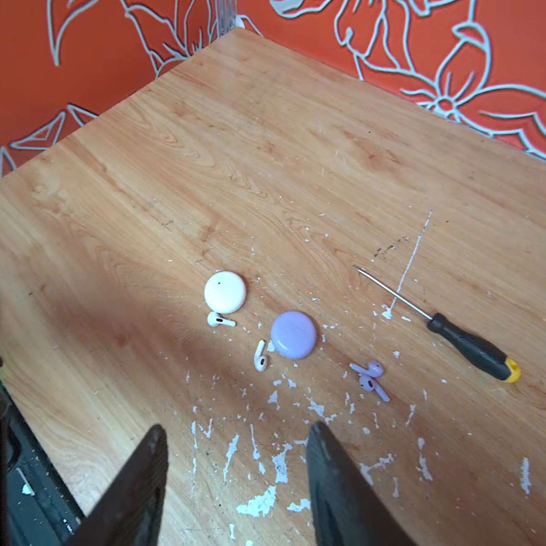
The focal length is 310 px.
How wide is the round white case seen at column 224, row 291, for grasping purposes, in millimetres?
Best guess: 50 millimetres.
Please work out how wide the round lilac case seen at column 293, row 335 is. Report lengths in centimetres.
4.9 centimetres
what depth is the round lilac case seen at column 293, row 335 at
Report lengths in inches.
I'd estimate 13.0 inches.
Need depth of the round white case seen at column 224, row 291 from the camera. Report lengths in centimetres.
I'd say 35.9 centimetres.
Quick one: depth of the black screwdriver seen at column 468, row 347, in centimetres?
It's 32.0 centimetres away.
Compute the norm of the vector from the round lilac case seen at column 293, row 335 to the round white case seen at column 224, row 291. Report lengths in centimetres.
Looks like 9.0 centimetres.
